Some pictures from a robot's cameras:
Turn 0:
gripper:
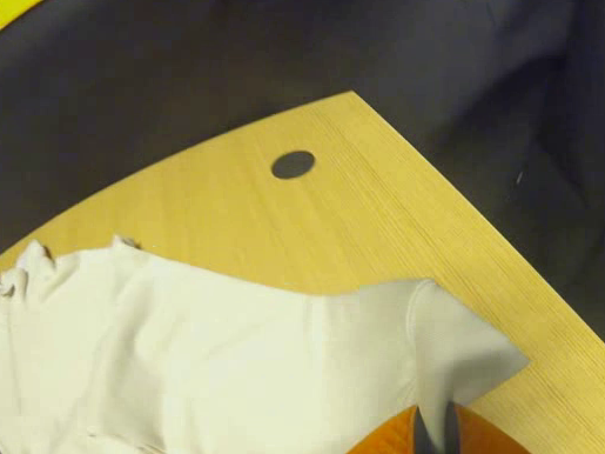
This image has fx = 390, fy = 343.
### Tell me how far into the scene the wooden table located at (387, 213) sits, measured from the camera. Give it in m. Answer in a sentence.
In this image, the depth of the wooden table located at (387, 213) is roughly 0.370 m.

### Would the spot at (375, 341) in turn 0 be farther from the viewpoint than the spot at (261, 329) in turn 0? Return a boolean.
False

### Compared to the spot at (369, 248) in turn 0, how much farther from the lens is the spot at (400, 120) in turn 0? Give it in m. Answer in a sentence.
Along the optical axis, the spot at (400, 120) in turn 0 is offset behind the spot at (369, 248) in turn 0 by 0.289 m.

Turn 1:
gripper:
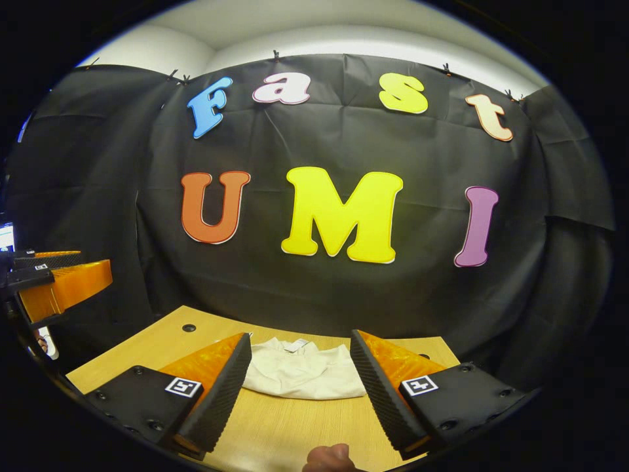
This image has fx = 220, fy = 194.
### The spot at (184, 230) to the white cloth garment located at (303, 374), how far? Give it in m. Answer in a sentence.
The white cloth garment located at (303, 374) lies at a distance from the spot at (184, 230) of about 0.747 m.

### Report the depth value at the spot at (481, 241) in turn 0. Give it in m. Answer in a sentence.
The spot at (481, 241) in turn 0 sits 0.316 m from the camera.

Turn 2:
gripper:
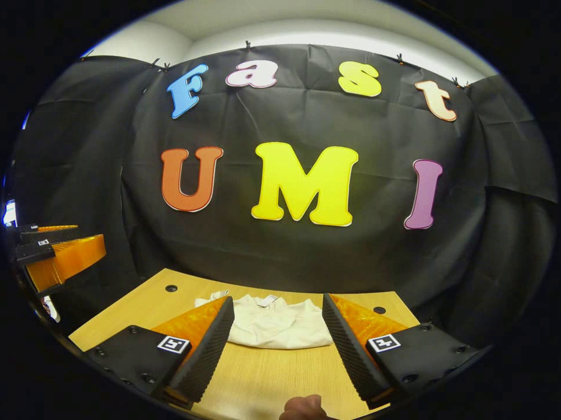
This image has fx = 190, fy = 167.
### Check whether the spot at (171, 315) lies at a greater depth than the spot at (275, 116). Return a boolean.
False

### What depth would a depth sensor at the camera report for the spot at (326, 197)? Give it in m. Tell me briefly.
The depth at the spot at (326, 197) is 0.664 m.

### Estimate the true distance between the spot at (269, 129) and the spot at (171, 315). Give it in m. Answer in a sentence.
distance from the spot at (269, 129) to the spot at (171, 315) is roughly 0.862 m

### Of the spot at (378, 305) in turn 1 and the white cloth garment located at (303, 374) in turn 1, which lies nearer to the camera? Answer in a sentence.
Weighing the spot at (378, 305) in turn 1 against the white cloth garment located at (303, 374) in turn 1 for camera distance, the nearer is the white cloth garment located at (303, 374) in turn 1.

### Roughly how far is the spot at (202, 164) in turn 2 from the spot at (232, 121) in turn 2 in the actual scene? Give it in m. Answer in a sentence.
In the real scene, the spot at (202, 164) in turn 2 and the spot at (232, 121) in turn 2 are separated by 0.247 m, point to point.

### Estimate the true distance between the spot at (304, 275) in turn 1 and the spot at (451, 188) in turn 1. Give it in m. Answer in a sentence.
The spot at (304, 275) in turn 1 and the spot at (451, 188) in turn 1 sit about 0.635 m from each other.

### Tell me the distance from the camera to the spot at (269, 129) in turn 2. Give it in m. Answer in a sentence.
Measured from the camera, the spot at (269, 129) in turn 2 is 0.682 m away.

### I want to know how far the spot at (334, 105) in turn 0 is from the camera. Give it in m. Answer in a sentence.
The camera is separated from the spot at (334, 105) in turn 0 by 0.561 m.

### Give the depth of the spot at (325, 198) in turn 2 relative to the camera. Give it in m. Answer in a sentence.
Looking through the camera, the spot at (325, 198) in turn 2 is about 0.665 m away.

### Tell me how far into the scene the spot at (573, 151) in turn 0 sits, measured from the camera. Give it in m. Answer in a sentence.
Along the camera's viewing axis, the spot at (573, 151) in turn 0 is 0.519 m out.

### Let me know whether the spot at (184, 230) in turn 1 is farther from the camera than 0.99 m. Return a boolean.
False

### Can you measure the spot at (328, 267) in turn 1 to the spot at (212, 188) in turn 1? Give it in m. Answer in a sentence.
The segment joining the spot at (328, 267) in turn 1 and the spot at (212, 188) in turn 1 has a length of 0.552 m.

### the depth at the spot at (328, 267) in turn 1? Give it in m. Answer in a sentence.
From the lens, the spot at (328, 267) in turn 1 is about 0.673 m away.

